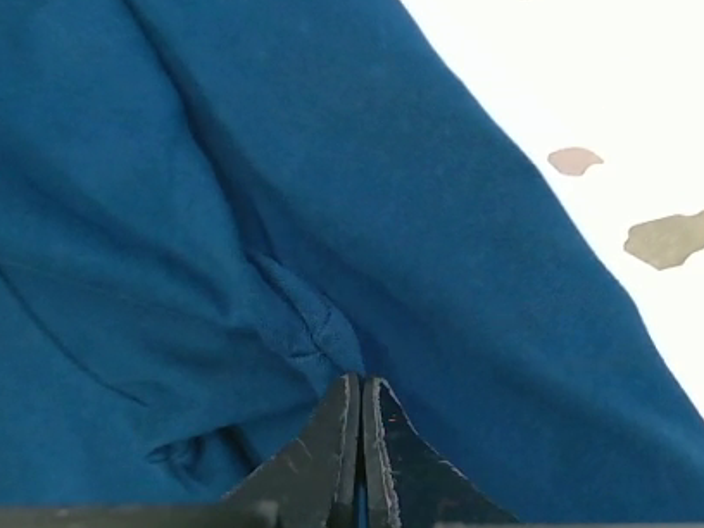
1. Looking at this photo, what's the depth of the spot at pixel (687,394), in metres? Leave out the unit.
0.166
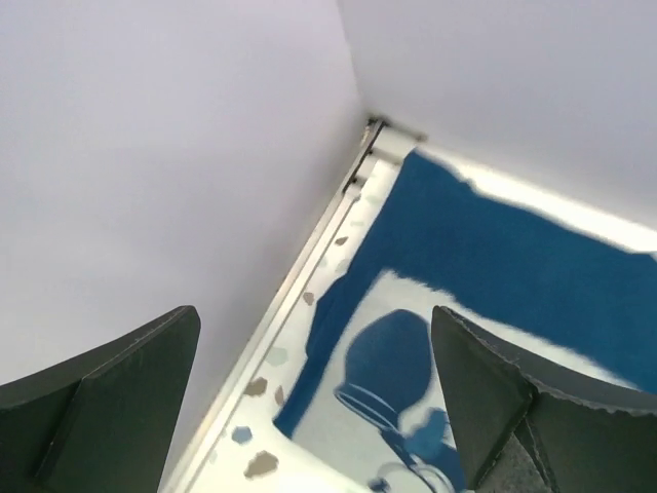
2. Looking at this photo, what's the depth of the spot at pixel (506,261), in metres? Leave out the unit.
0.285
